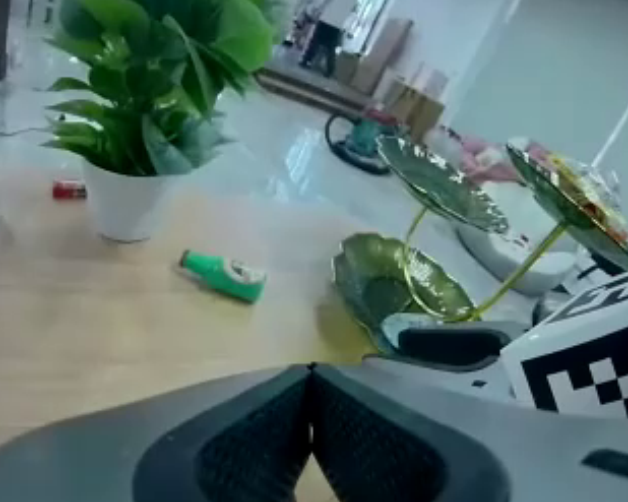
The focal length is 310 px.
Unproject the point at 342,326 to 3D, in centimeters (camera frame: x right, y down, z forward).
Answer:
(3.4, 9.1, 37.0)

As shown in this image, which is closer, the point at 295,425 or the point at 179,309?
the point at 295,425

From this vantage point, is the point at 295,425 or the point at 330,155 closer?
the point at 295,425

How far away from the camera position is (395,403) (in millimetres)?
83

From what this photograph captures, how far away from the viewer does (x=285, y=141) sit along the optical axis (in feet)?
6.89

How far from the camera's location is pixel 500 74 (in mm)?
2671

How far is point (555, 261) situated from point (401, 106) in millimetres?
1834

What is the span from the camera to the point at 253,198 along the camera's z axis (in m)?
0.49

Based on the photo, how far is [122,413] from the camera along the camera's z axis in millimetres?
73

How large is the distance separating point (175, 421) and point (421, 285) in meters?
0.43

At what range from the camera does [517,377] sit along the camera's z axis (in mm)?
113

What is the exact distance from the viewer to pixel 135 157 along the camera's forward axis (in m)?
0.24

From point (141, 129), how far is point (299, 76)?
3.74 meters

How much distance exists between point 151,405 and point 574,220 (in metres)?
0.29

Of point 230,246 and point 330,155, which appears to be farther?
point 330,155

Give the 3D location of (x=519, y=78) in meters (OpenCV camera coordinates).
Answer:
(2.125, -1.710, 2.510)

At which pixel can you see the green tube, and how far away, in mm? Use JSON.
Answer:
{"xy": [224, 275], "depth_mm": 314}

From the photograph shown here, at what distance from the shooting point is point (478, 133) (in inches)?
115.63
